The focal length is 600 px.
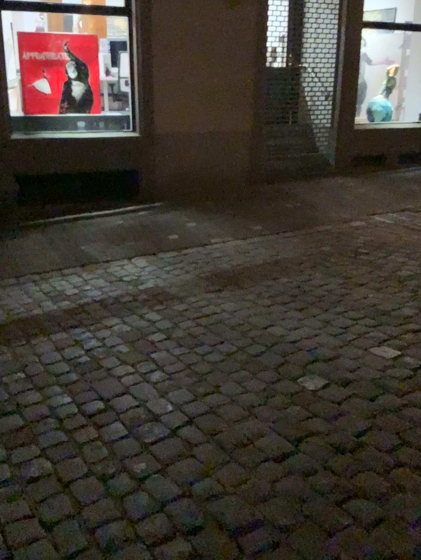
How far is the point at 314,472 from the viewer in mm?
2230

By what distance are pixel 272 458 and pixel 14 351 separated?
6.24 ft

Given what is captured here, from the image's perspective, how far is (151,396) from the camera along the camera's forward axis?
290 centimetres

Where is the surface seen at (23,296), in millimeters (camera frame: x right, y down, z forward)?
(-1442, 123, 4622)

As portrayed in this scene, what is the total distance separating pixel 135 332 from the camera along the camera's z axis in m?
3.73

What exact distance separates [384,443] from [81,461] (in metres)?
1.21

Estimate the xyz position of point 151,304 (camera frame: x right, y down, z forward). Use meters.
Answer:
(-0.41, 0.17, 4.20)

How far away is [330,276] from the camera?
15.0 feet

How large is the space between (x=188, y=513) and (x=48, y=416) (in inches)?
39.8

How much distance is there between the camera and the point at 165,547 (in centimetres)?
192

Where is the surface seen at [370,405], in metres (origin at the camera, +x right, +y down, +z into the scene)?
(0.72, 0.56, 2.68)

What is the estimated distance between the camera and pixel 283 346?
3387mm

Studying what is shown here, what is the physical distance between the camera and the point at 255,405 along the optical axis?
9.05 ft

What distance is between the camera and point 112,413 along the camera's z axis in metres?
2.77

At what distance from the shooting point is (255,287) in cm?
441
